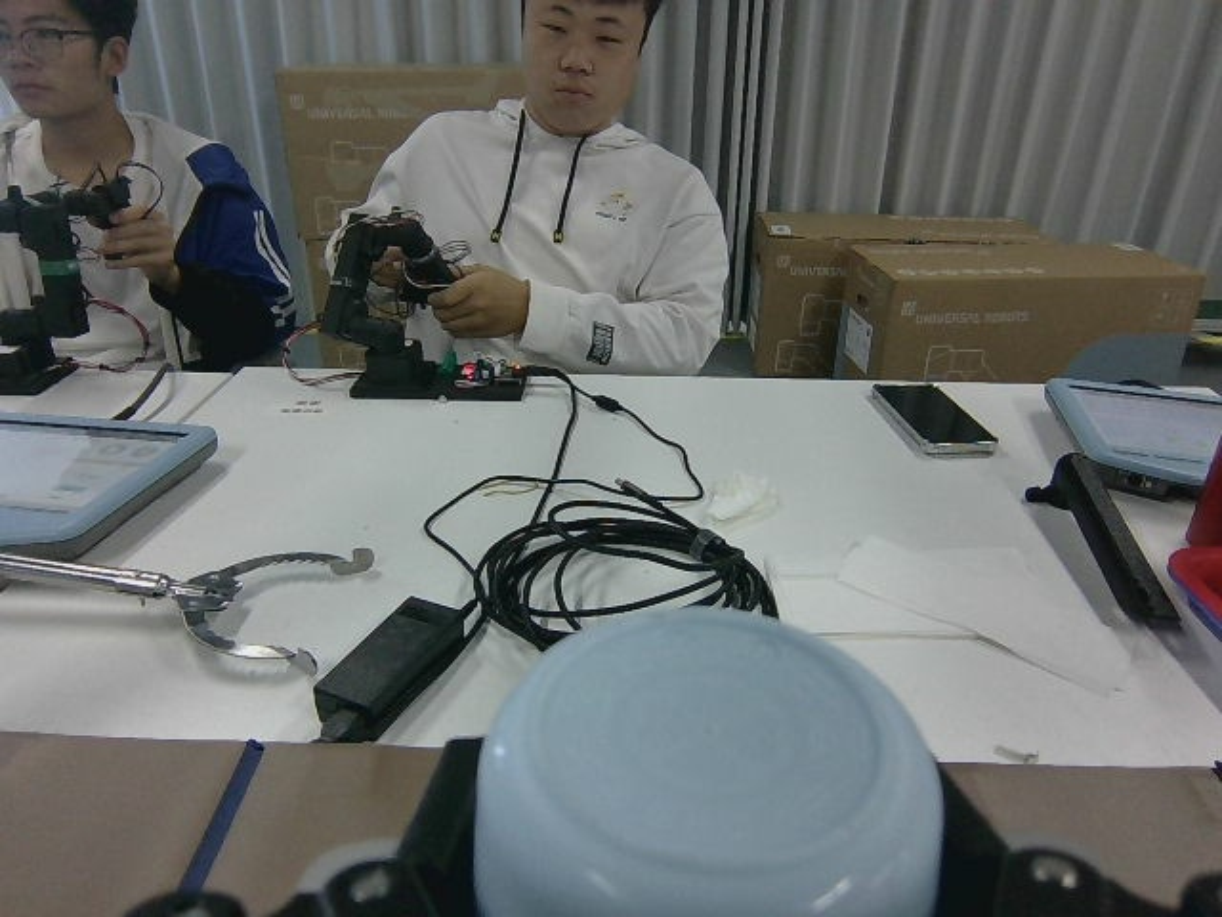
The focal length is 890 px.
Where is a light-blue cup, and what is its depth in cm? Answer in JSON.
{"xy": [690, 763], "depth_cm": 11.1}
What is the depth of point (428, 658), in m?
0.588
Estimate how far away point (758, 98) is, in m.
2.974
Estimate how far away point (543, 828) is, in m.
0.104
